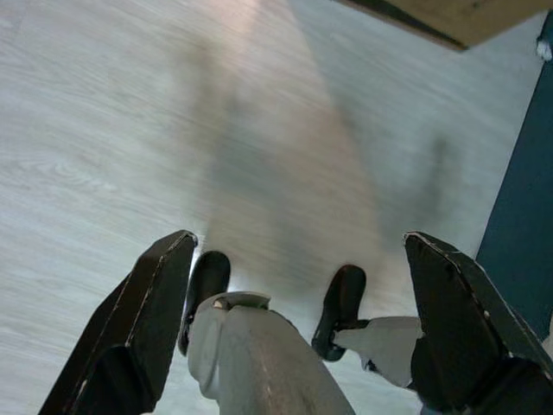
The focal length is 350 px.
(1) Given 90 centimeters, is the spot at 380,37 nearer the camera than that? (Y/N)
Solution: Y
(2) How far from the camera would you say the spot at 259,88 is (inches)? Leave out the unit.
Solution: 24.3
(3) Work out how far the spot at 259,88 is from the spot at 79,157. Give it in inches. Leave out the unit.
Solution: 12.5
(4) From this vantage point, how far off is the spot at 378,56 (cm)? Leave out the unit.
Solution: 66.2
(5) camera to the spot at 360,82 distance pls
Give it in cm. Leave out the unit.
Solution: 65.1
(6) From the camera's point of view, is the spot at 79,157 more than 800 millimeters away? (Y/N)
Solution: N
